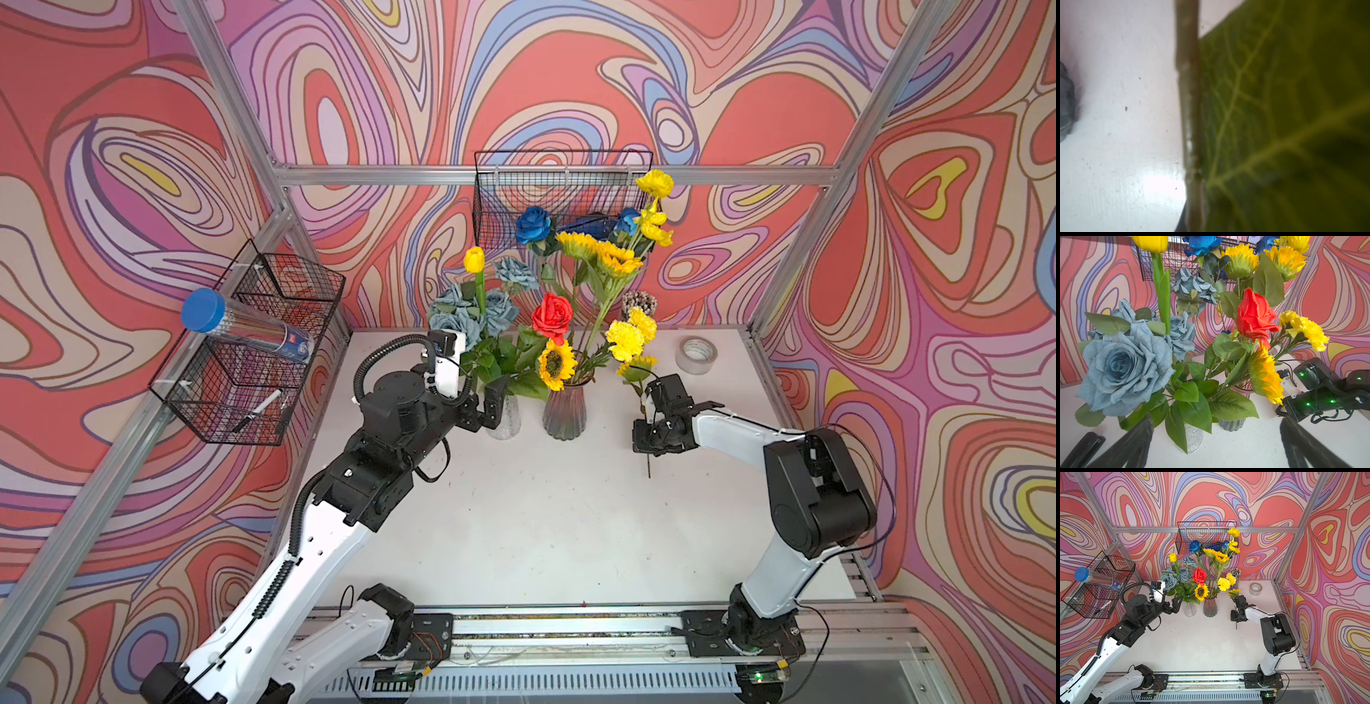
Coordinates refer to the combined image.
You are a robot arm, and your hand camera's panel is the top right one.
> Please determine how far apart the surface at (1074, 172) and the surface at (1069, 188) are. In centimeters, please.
2.0 centimeters
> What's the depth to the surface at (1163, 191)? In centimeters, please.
11.4 centimeters
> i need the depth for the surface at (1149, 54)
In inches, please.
4.1 inches
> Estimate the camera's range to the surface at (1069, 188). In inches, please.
4.8 inches
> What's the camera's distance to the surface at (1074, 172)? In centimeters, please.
11.9 centimeters
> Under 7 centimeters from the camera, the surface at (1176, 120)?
no
